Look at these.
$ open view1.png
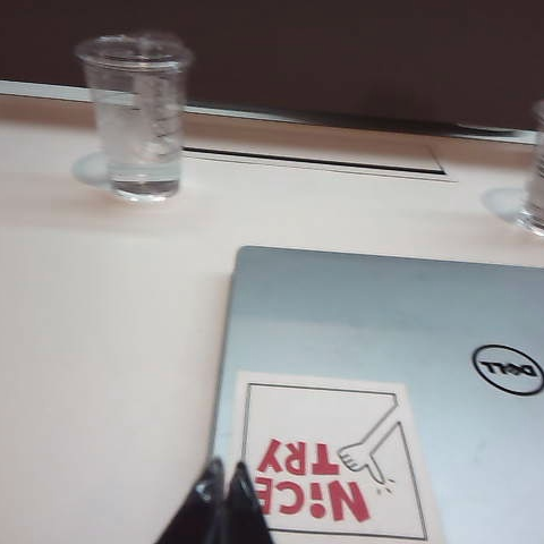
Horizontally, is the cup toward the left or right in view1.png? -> left
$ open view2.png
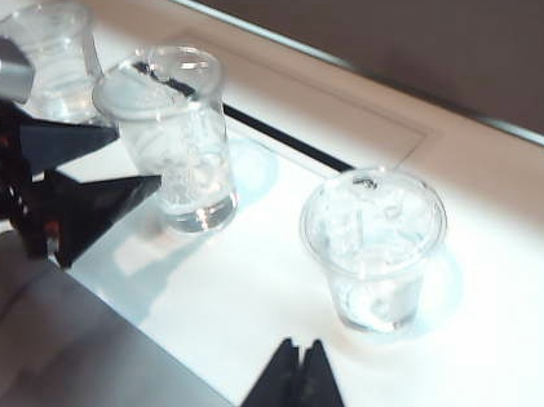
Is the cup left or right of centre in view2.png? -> right
